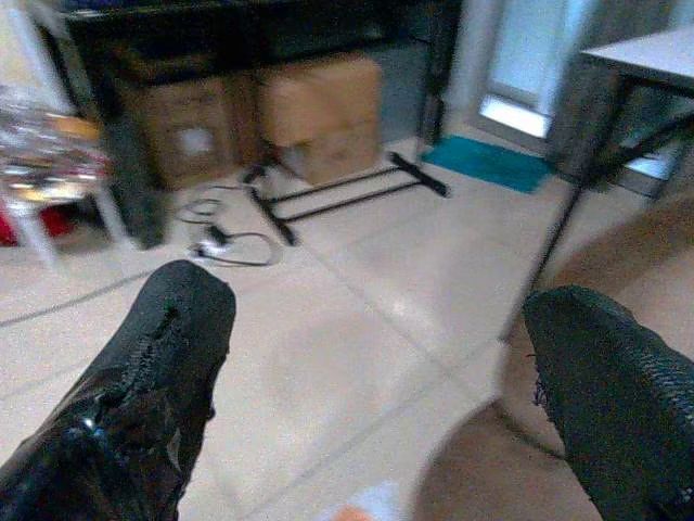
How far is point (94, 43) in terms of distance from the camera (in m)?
1.040

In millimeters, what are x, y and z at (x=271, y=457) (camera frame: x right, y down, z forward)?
(-156, 412, 899)

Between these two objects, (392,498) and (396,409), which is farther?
(396,409)

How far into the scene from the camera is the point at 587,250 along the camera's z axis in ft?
1.561

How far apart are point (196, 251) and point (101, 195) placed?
322mm

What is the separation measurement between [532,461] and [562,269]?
0.235 meters

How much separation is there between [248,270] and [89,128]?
0.607 metres

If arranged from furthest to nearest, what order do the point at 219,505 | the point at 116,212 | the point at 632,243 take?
the point at 116,212 → the point at 219,505 → the point at 632,243

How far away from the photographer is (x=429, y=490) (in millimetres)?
519

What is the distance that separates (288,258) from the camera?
1.348 metres

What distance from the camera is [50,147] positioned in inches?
44.38

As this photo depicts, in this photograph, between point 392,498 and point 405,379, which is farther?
point 405,379

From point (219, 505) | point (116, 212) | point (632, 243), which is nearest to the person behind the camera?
point (632, 243)

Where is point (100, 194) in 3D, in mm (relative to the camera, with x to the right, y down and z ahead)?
(-726, -179, 1289)

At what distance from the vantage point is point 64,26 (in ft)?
3.246

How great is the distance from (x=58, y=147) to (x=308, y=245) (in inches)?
28.44

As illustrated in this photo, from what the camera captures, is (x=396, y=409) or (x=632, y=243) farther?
(x=396, y=409)

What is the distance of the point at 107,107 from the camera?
1.138 meters

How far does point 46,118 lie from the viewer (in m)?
1.200

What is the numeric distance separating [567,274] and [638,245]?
0.071 m

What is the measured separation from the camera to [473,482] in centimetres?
50.8

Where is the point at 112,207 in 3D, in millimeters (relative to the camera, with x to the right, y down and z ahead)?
(-716, -146, 1335)

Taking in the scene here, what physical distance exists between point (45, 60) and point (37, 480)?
1576mm
